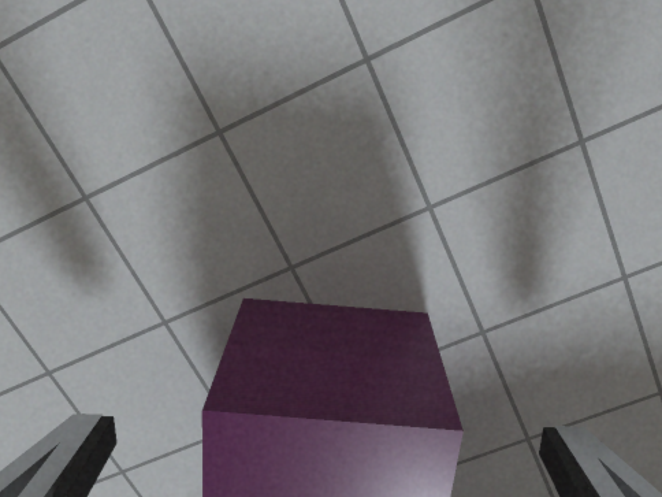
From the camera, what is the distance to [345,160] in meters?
0.100

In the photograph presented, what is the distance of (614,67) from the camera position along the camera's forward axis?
0.094 m

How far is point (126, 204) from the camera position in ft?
0.341

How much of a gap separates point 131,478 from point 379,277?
0.070 metres

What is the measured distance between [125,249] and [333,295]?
0.039m

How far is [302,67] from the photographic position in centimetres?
9.5

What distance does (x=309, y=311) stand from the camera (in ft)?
0.350

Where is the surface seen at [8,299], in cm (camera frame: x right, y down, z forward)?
(-6.1, 1.0, 11.1)

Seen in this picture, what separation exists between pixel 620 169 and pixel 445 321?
0.040 metres

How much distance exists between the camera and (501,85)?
0.096 metres

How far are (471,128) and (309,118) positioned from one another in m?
0.027

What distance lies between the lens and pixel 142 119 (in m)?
0.099

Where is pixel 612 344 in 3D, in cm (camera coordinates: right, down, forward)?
(5.4, 1.8, 11.2)

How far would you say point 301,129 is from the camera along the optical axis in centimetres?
9.9
